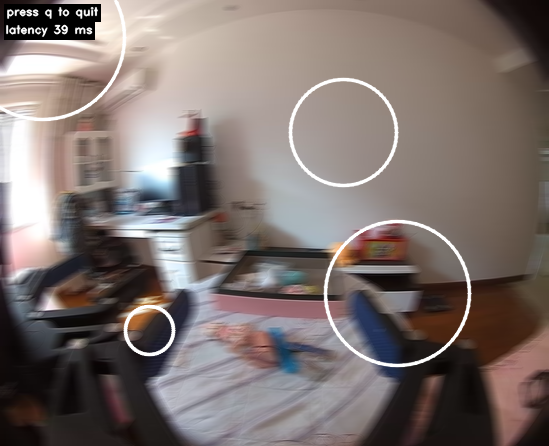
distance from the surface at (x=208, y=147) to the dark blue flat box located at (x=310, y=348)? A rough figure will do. 1.7m
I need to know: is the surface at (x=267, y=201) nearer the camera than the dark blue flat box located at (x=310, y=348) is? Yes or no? no
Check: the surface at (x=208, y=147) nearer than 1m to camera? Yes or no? no
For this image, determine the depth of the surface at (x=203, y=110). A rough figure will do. 1.5m
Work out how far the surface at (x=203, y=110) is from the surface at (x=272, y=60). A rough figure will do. 0.7m
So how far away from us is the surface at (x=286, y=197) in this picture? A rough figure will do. 1.6m
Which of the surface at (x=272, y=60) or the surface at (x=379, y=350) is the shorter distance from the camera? the surface at (x=379, y=350)
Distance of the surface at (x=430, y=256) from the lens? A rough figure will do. 1.4m
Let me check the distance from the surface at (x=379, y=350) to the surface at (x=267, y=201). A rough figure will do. 1.6m
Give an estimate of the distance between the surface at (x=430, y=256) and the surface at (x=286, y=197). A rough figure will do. 1.3m
